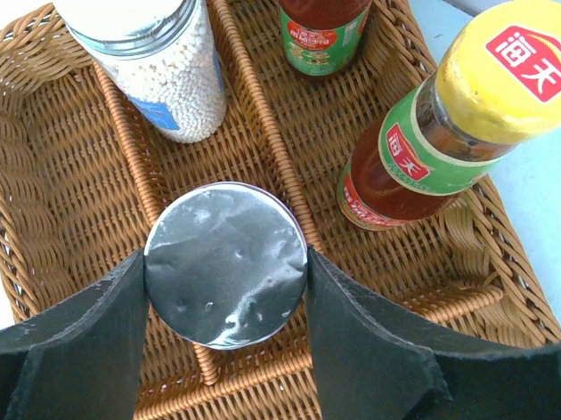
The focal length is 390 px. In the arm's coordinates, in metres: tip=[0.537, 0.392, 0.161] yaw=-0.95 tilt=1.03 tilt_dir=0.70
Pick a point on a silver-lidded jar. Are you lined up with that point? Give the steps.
Silver-lidded jar: at (224, 248)
Spot straight below the gripper: (227, 257)
Offset right in the image ≈ 0.002 m
Offset up in the image ≈ 0.002 m
Image right, in the arm's axes = (cos(yaw), sin(yaw)) = (cos(-0.95), sin(-0.95)) = (0.582, -0.813)
Image up, in the arm's axes = (-sin(yaw), cos(yaw)) = (0.813, 0.582)
Move = offset right × image right + offset up × image up = 0.002 × (0.582, -0.813) + 0.002 × (0.813, 0.582) = (0.003, 0.000) m
New position = tip + move = (0.537, 0.392) + (0.003, 0.000) = (0.540, 0.392) m
Length of the move = √(0.003² + 0.000²) = 0.003 m
Lined up (within 0.02 m)? 0.003 < 0.02, so yes
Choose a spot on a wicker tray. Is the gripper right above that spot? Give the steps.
Wicker tray: at (80, 173)
Spot straight below the gripper: (227, 257)
Offset right in the image ≈ -0.133 m
Offset up in the image ≈ 0.067 m
Image right, in the arm's axes = (cos(yaw), sin(yaw)) = (cos(-0.95), sin(-0.95)) = (0.582, -0.813)
Image up, in the arm's axes = (-sin(yaw), cos(yaw)) = (0.813, 0.582)
Move = offset right × image right + offset up × image up = -0.133 × (0.582, -0.813) + 0.067 × (0.813, 0.582) = (-0.023, 0.147) m
New position = tip + move = (0.537, 0.392) + (-0.023, 0.147) = (0.514, 0.539) m
Length of the move = √((-0.023)² + 0.147²) = 0.149 m
Lined up (within 0.02 m)? 0.149 ≥ 0.02, so no
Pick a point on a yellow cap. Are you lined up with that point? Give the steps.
Yellow cap: at (521, 75)
Spot straight below the gripper: (227, 257)
Offset right in the image ≈ 0.076 m
Offset up in the image ≈ 0.041 m
Image right, in the arm's axes = (cos(yaw), sin(yaw)) = (cos(-0.95), sin(-0.95)) = (0.582, -0.813)
Image up, in the arm's axes = (-sin(yaw), cos(yaw)) = (0.813, 0.582)
Move = offset right × image right + offset up × image up = 0.076 × (0.582, -0.813) + 0.041 × (0.813, 0.582) = (0.078, -0.038) m
New position = tip + move = (0.537, 0.392) + (0.078, -0.038) = (0.615, 0.354) m
Length of the move = √(0.078² + (-0.038)²) = 0.087 m
Lined up (within 0.02 m)? 0.087 ≥ 0.02, so no
